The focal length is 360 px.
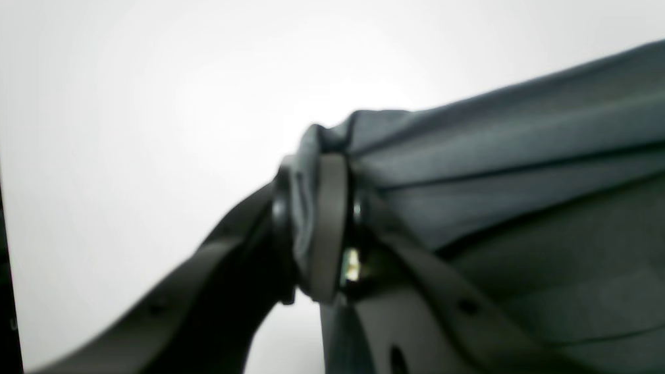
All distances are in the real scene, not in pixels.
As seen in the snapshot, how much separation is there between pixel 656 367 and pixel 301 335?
6.48 inches

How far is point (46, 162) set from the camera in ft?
0.942

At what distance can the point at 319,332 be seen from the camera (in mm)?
207

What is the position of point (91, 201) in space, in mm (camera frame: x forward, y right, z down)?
(268, -188, 11)

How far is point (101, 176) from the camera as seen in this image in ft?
0.879

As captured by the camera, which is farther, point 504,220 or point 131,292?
point 131,292

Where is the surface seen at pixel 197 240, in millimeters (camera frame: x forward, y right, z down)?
(237, -92, 36)

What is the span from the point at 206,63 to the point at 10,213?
8.71 inches

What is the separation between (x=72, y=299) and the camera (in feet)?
0.863

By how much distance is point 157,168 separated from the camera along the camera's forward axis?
254mm

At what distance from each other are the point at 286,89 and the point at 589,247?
7.18 inches

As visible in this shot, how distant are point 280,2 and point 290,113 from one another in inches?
3.07

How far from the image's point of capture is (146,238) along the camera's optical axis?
25.0cm

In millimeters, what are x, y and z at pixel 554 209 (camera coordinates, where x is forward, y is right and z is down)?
(162, 98, 10)

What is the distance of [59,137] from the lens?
28.6 centimetres

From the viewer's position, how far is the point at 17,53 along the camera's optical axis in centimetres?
31.6

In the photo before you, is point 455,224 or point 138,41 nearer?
point 455,224

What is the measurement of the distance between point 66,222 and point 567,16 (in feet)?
1.185

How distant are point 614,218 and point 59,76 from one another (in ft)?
1.295

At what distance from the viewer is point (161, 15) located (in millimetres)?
270

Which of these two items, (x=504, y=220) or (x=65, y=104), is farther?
(x=65, y=104)
